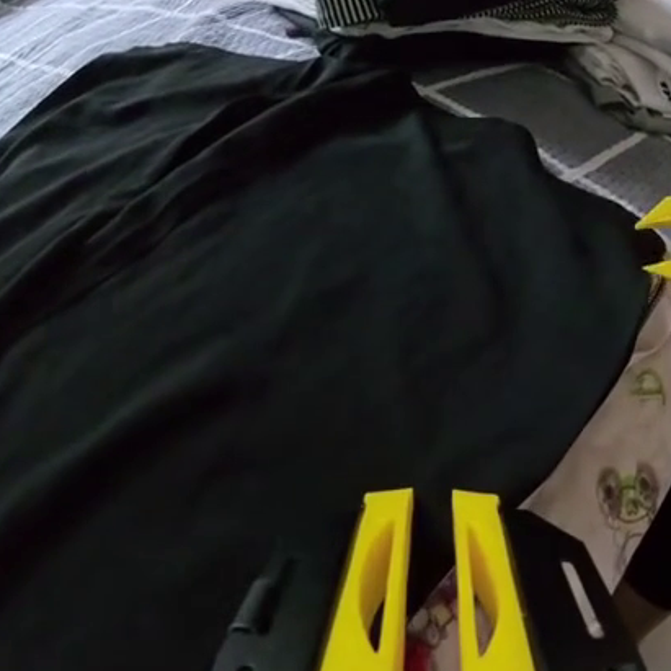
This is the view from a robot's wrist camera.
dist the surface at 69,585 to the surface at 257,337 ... 17.4 centimeters
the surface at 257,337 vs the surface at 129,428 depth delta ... 3.8 centimeters
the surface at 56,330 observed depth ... 30.5 centimeters
